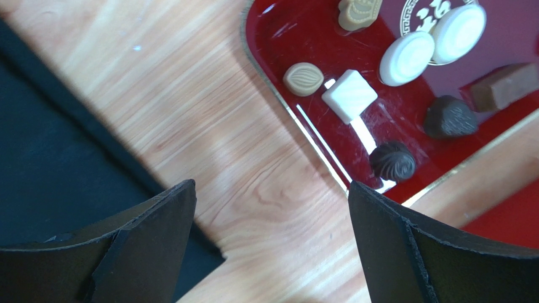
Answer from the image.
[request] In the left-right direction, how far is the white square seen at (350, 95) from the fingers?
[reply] I need to move sideways to line up with the white square seen at (350, 95), and the move is 5.1 centimeters right.
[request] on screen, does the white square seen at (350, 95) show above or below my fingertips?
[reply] In the shot, the white square seen at (350, 95) is above the fingertips.
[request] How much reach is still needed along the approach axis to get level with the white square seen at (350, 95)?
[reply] The fingertips would draw level with the white square seen at (350, 95) after a forward move of 6.4 centimeters.
